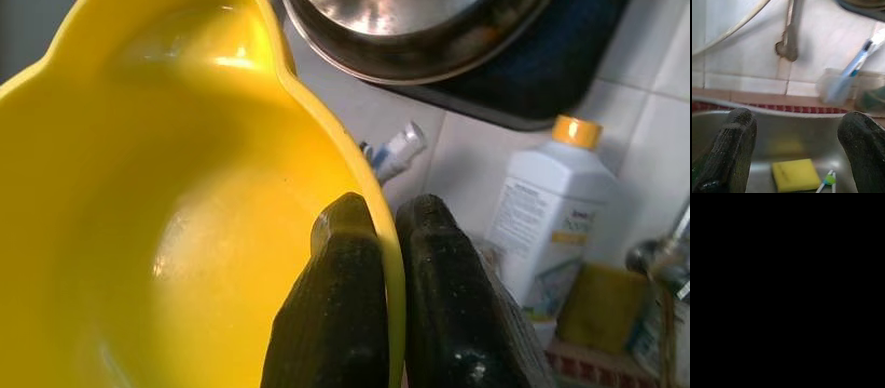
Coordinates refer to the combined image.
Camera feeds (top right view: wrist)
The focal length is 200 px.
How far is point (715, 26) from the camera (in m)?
0.392
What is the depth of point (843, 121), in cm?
10.3
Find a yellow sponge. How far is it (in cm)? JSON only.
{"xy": [796, 174], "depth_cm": 43.1}
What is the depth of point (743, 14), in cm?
39.6
